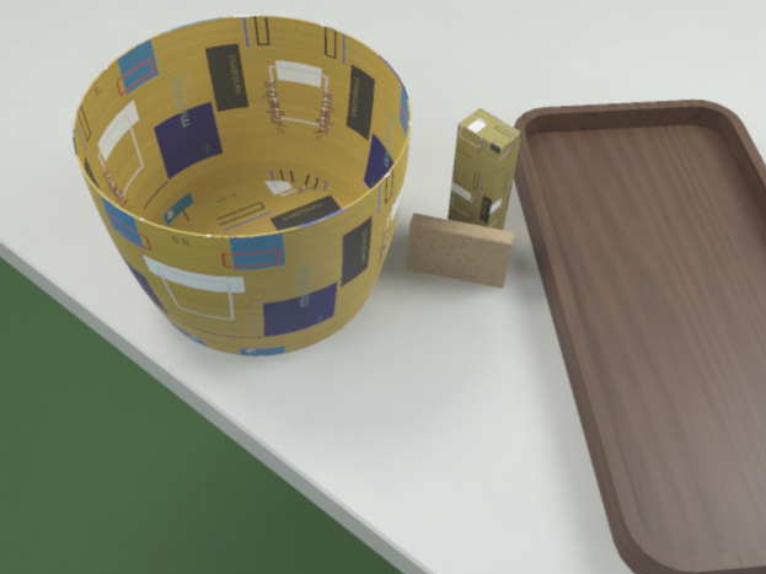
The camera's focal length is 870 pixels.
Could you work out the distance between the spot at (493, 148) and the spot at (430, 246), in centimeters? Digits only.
8.7
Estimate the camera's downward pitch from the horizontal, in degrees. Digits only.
51
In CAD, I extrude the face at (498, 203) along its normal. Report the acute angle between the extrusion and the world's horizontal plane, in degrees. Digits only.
0
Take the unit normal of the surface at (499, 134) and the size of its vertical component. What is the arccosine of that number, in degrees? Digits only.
0
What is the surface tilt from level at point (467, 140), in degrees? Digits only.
90
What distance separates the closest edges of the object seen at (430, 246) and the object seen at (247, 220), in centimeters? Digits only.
1.1
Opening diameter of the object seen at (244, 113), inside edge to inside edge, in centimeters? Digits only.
19.3
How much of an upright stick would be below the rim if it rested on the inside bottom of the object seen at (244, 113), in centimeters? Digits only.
13.2
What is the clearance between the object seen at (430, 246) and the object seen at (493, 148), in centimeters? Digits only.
0.6
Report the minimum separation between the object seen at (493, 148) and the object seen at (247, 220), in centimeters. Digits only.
3.4
